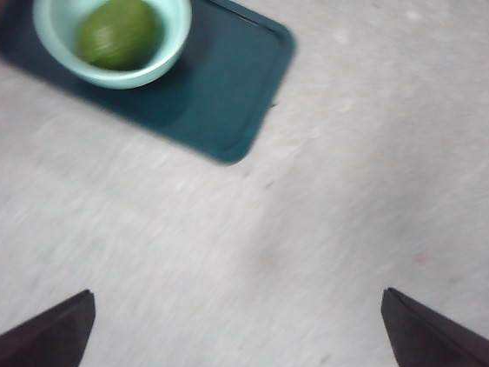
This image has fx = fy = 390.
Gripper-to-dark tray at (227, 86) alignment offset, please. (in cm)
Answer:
Shift it 1.1cm left and 4.3cm up.
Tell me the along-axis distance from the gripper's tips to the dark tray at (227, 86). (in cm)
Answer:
30.6cm along the approach axis.
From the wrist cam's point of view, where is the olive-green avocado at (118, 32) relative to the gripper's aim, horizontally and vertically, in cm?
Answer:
It needs 10.1cm left and 9.0cm up.
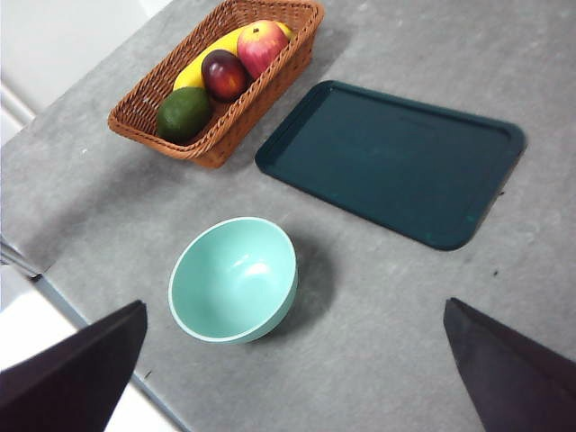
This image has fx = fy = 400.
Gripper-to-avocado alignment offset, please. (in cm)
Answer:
Shift it 14.0cm left and 0.6cm up.
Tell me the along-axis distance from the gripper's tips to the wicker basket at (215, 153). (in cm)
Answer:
38.6cm along the approach axis.
